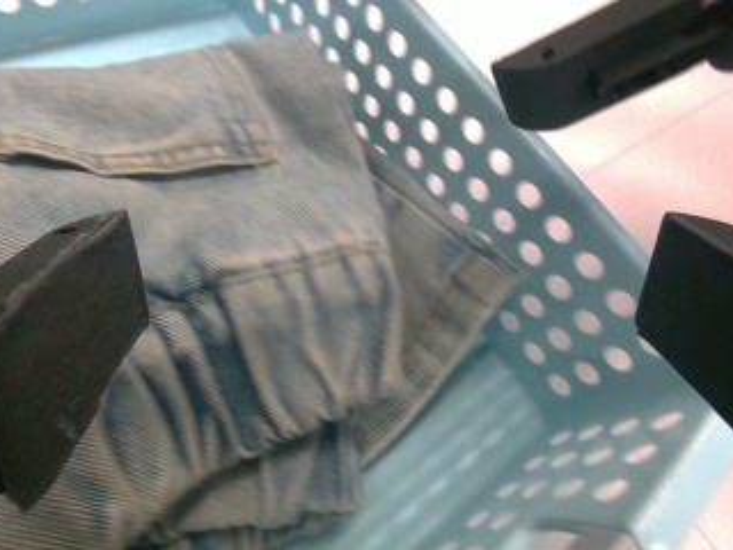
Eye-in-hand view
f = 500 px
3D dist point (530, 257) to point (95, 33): 22 cm
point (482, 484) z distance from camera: 18 cm
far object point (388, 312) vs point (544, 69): point (388, 312)
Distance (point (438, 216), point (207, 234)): 9 cm
